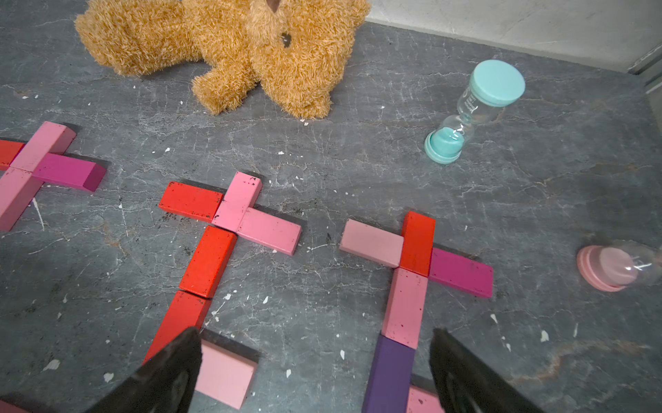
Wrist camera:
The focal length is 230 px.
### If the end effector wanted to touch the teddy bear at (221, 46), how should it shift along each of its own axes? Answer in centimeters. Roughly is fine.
The TCP reaches the teddy bear at (221, 46) after a tool-frame translation of 12 centimeters left, 12 centimeters up and 26 centimeters forward.

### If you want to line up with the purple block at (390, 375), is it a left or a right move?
With the gripper as reference, the purple block at (390, 375) sits to the right.

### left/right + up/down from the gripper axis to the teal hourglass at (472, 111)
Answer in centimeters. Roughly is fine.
To line the gripper up with the teal hourglass at (472, 111) in its own frame, it should move 15 centimeters right and 7 centimeters up.

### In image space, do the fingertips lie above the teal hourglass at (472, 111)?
No.

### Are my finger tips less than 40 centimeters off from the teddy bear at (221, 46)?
yes

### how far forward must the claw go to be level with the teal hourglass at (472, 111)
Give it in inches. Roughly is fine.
The teal hourglass at (472, 111) lies ahead of the gripper tips, along the gripper axis, by 7 inches.

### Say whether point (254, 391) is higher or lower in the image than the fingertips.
In the image, point (254, 391) appears lower than the fingertips.

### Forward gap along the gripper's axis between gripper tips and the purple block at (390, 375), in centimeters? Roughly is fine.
Counting only the direction the gripper points, the purple block at (390, 375) is ahead of the jaw tips by 5 centimeters.

